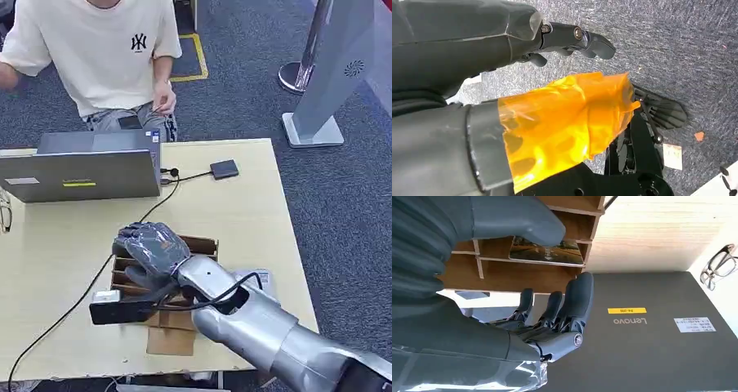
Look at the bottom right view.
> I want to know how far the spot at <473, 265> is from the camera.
Roughly 18.3 centimetres.
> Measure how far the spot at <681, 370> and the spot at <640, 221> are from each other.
The distance is about 24.2 centimetres.
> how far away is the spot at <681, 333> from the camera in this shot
31.3 centimetres from the camera.
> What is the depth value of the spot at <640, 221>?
Looks like 28.2 centimetres.
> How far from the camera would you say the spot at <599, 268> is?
It's 40.2 centimetres away.
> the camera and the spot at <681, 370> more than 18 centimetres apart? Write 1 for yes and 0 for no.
1
